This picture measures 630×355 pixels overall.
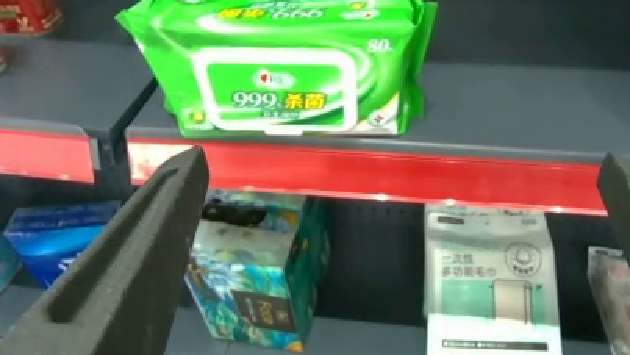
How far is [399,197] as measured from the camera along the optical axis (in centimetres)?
40.1

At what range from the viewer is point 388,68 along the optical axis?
357 mm

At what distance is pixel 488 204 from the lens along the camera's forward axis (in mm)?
389

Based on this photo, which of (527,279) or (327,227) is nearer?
(527,279)

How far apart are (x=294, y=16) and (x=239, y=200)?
327 millimetres

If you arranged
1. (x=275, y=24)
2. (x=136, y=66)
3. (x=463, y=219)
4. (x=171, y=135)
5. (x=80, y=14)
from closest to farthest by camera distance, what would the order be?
(x=275, y=24) → (x=171, y=135) → (x=136, y=66) → (x=80, y=14) → (x=463, y=219)

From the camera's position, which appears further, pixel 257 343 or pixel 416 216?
pixel 416 216

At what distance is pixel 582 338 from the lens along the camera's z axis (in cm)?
67.4

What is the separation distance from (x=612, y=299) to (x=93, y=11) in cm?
74.2

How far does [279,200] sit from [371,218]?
0.836 feet

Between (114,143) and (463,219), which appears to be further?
(463,219)

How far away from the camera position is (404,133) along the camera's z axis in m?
0.405

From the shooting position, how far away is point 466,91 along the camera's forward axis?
0.450 meters

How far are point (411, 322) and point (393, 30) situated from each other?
19.27 inches

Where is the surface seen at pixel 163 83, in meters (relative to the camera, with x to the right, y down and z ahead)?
(-0.108, -0.067, 0.388)

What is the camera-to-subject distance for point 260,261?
1.880ft

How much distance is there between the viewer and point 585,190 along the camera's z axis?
1.225 ft

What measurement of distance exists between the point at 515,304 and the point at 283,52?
470mm

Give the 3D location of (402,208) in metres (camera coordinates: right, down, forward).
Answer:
(0.144, 0.051, 0.830)

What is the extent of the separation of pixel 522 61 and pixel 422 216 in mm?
390

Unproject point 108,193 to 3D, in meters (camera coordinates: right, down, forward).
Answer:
(-0.306, 0.024, 0.810)

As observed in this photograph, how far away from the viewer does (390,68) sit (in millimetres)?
357

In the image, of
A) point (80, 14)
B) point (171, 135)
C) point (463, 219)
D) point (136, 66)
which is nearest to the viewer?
point (171, 135)
